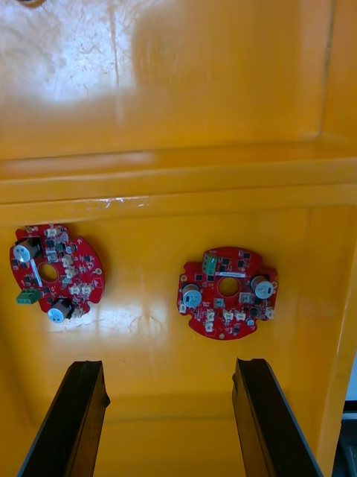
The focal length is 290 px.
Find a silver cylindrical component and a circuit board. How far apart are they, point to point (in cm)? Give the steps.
Silver cylindrical component: at (190, 295), depth ≈ 24.9 cm
Circuit board: at (253, 292), depth ≈ 26.7 cm
Difference across the image ≈ 5.9 cm
Depth difference = 26.7 − 24.9 = 1.8 cm
Distance = √(difference across the image² + depth difference²) = √(5.9² + 1.8²) = 6.2 cm
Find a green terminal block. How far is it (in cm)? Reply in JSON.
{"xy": [25, 297], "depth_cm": 26.3}
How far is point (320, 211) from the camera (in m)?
0.233
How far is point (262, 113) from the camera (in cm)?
22.0
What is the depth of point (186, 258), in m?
0.265
